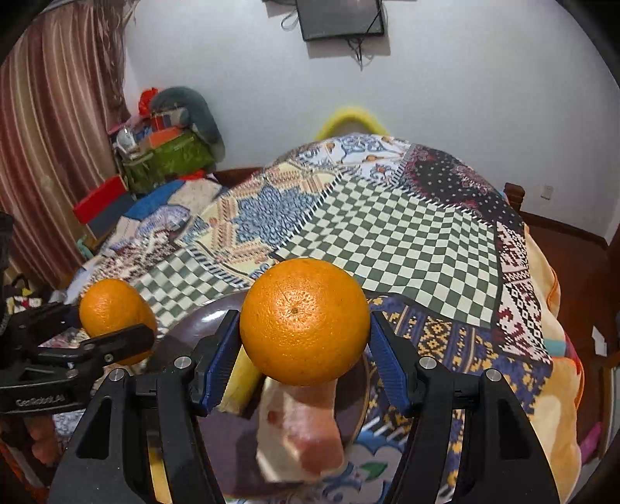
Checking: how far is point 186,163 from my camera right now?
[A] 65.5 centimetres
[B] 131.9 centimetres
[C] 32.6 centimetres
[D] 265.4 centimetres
[B]
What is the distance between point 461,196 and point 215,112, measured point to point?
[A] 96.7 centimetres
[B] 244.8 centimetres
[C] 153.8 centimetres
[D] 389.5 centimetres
[C]
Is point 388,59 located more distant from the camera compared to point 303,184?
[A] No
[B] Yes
[B]
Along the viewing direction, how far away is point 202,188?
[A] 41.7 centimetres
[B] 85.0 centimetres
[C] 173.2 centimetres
[B]
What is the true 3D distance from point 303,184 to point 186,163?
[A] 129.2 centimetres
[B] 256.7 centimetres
[A]
